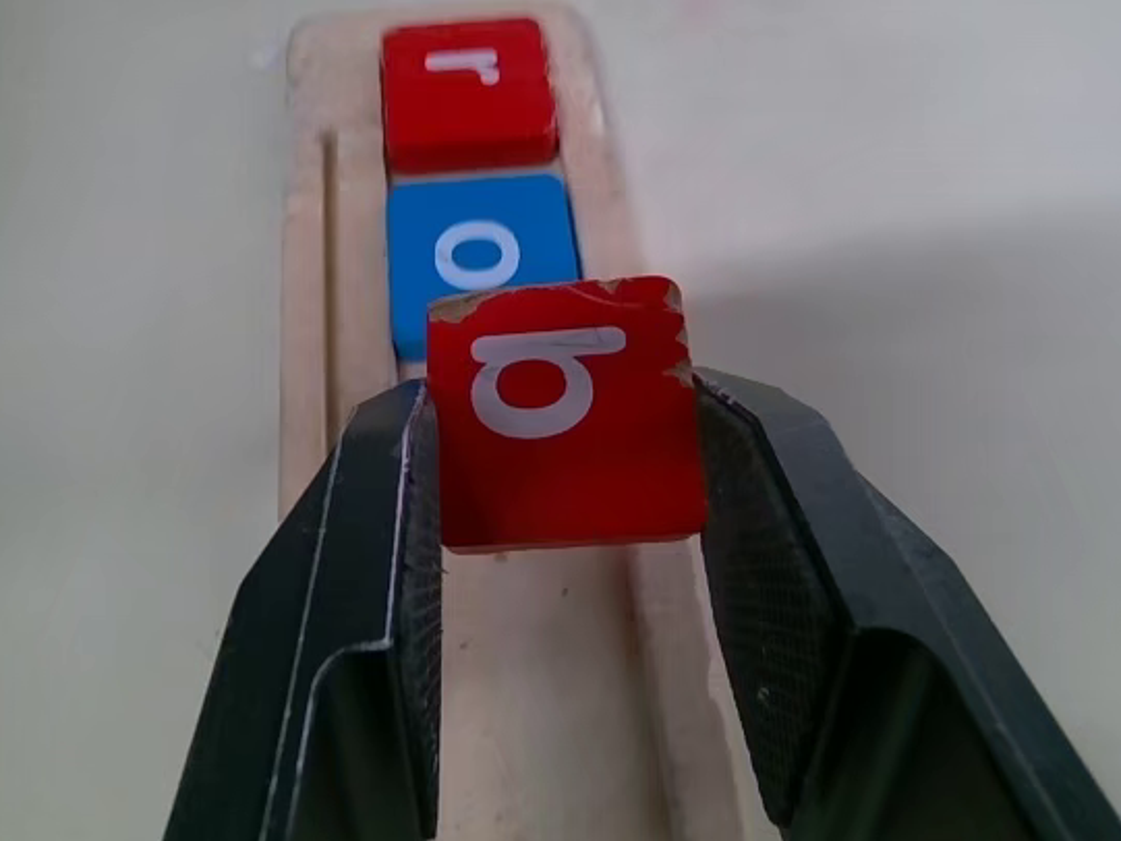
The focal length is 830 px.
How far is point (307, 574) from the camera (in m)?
0.064
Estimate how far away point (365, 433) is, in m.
0.085
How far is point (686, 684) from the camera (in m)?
0.108
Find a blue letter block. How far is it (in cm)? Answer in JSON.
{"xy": [481, 233], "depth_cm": 13.4}
